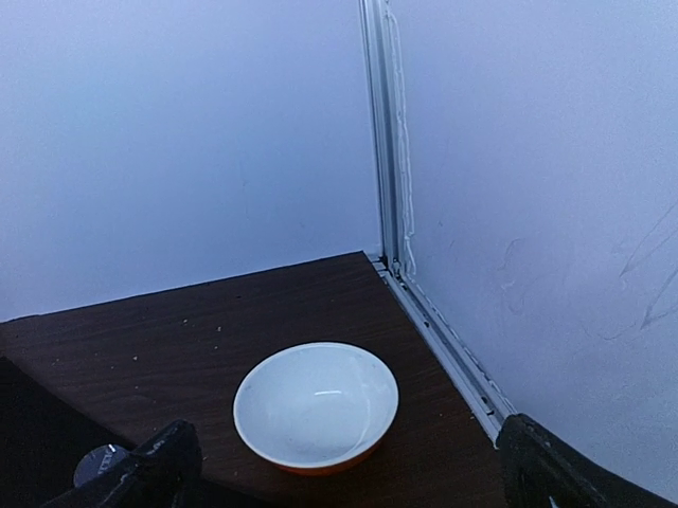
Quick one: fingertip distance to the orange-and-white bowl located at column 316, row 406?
196 mm
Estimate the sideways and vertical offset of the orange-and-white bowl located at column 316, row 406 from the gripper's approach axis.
24 mm left and 137 mm down
